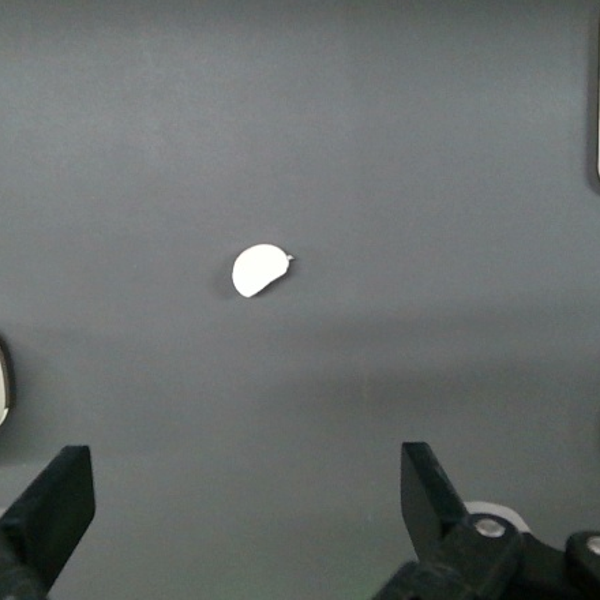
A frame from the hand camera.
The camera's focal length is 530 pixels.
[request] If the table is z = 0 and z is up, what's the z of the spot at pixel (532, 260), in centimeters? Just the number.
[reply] 0.0
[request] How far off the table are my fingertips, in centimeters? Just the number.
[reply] 42.8
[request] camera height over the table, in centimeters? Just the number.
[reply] 58.1
